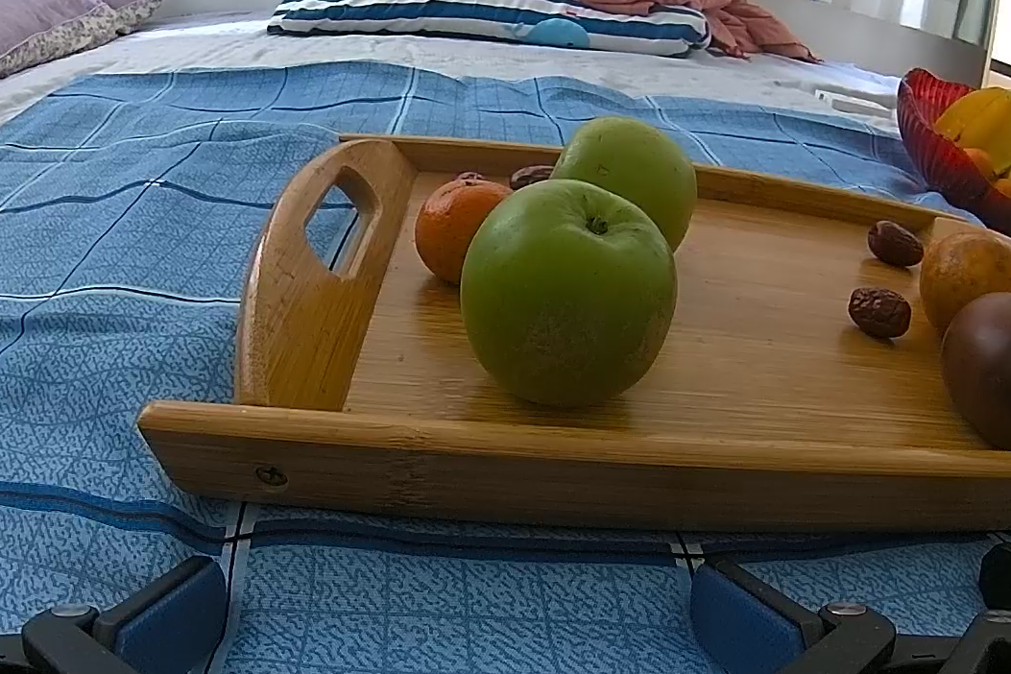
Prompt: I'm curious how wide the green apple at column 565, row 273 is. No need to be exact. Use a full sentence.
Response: The green apple at column 565, row 273 has a width of 54mm.

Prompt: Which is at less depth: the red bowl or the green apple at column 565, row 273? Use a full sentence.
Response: Of the two, the red bowl and the green apple at column 565, row 273, the one nearest the camera is the green apple.

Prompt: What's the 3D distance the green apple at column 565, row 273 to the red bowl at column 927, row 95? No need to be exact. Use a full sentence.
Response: The real-world distance between the green apple at column 565, row 273 and the red bowl at column 927, row 95 is approximately 564mm.

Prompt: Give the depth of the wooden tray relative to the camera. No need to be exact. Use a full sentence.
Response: The wooden tray lies at roughly 199mm from the camera.

